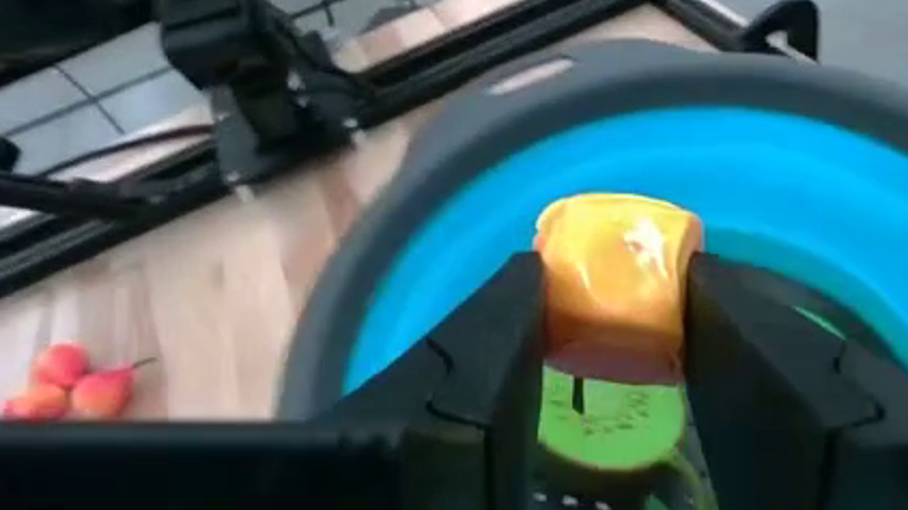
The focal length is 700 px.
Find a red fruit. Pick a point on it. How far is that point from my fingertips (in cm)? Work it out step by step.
Where the fingertips would meet: at (617, 283), depth: about 10.9 cm
Red fruit: at (33, 399), depth: about 45.0 cm
Forward = object depth - fingertip depth = 45.0 - 10.9 = 34.1 cm
Right of the fingertips: about -34.5 cm
Down from the fingertips: about 13.4 cm
Distance = sqrt(forward^2 + right^2 + down^2) = sqrt(34.1^2 + (-34.5)^2 + 13.4^2) = 50.3 cm
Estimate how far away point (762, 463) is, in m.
0.074
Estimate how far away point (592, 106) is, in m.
0.245
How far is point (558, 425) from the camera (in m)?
0.201
